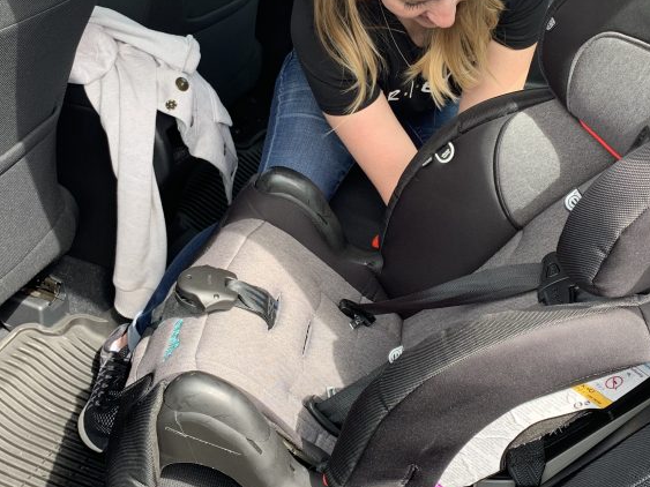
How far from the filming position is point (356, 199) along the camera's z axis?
1.87 m

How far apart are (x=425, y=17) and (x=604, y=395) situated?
797 mm

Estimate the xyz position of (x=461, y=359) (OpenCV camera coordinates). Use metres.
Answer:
(0.14, 0.12, 0.99)

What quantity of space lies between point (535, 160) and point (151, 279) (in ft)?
2.42

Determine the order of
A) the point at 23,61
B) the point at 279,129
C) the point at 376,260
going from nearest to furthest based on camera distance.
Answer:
the point at 23,61 → the point at 376,260 → the point at 279,129

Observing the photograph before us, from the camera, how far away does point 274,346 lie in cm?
133

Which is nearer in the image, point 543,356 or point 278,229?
point 543,356

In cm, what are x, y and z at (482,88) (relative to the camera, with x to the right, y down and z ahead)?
(30, -30, 186)

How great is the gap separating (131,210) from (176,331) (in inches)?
17.2

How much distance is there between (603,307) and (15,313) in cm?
113

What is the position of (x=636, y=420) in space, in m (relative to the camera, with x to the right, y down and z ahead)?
(0.35, 0.20, 1.08)

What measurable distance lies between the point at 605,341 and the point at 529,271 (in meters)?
0.32

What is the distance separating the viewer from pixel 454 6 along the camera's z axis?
1.58 metres

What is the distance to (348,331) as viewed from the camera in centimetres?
147

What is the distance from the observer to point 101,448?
155cm

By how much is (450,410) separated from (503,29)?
1.02 metres

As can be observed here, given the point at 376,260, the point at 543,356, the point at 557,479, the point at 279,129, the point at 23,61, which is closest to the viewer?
the point at 543,356

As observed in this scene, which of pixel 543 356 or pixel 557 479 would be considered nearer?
pixel 543 356

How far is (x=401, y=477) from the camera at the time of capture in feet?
3.62

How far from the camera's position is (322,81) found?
1.73 meters

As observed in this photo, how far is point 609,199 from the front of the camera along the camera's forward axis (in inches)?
36.4

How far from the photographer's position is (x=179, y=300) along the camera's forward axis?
1.38 m
